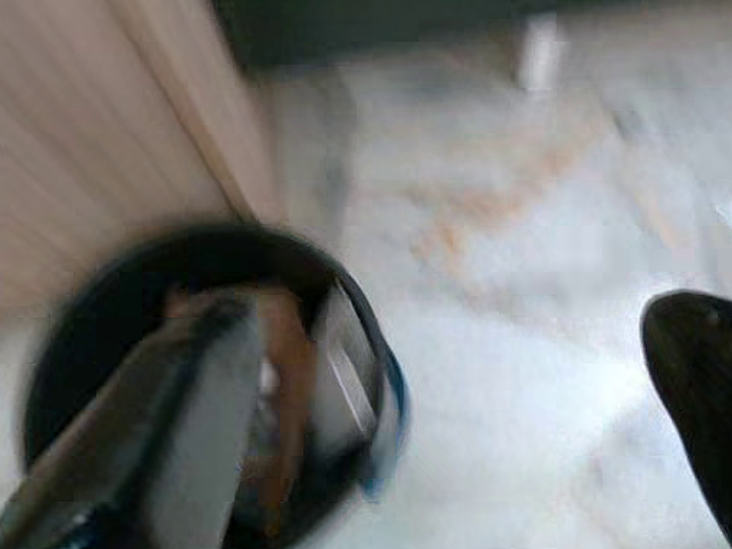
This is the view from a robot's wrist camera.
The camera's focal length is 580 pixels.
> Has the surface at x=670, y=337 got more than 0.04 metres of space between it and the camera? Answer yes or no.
yes
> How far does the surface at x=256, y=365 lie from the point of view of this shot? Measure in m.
0.096
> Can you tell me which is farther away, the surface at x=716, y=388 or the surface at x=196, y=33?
surface at x=196, y=33
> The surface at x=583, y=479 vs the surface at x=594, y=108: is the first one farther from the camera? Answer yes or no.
no
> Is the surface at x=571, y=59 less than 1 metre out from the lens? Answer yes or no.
yes
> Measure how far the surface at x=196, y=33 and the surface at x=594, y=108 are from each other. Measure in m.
0.572
